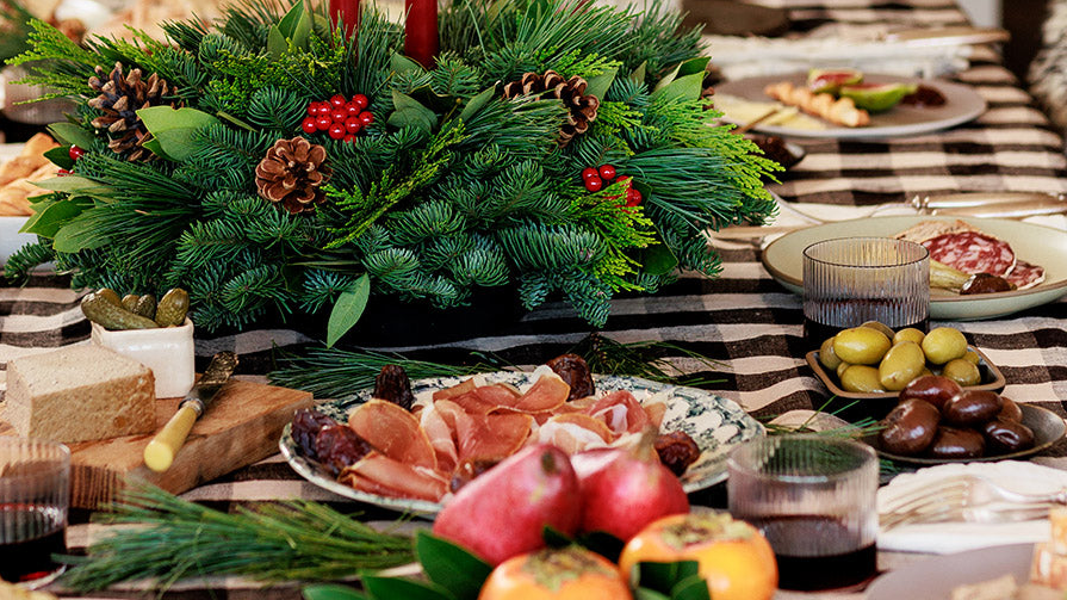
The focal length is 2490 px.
what is distance of the white ceramic plate at (677, 414) to the camera
Answer in a sentence. It's 1.3 m away.
